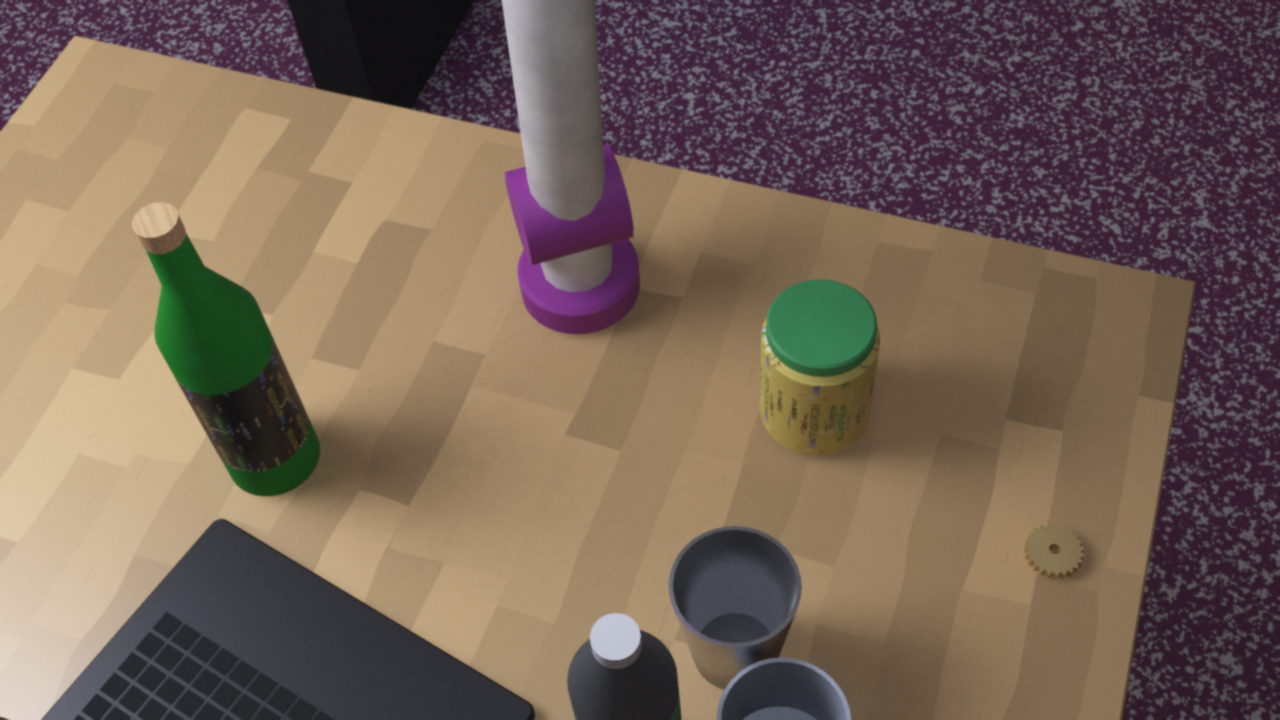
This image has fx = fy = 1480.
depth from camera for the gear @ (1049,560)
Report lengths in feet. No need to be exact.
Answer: 4 feet
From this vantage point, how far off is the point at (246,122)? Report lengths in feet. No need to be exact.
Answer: 5 feet
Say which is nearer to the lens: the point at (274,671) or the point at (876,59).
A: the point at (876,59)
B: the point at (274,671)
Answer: B
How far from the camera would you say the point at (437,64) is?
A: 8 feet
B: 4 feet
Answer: A
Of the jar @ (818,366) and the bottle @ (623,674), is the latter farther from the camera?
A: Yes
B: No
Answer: B
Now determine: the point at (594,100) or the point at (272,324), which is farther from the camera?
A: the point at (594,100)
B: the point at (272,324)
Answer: B
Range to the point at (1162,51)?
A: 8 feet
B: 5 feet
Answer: A
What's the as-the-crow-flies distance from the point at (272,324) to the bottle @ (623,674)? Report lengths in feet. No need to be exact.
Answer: 2 feet
